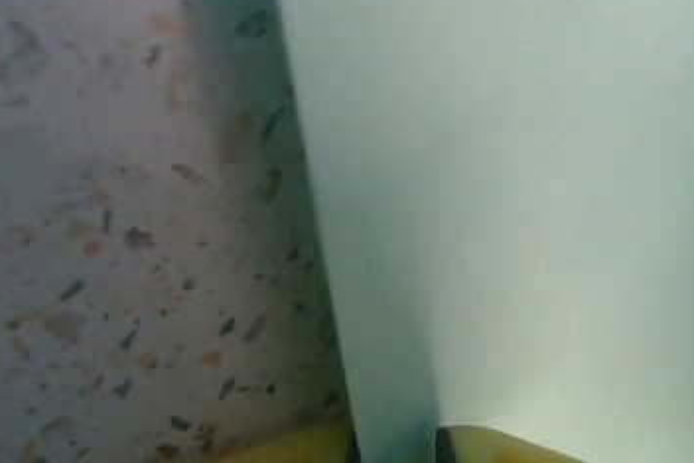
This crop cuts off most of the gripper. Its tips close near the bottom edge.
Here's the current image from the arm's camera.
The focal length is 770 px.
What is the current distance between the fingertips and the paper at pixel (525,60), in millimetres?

52 mm.

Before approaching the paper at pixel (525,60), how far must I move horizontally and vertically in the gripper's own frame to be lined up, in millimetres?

15 mm right, 42 mm up.

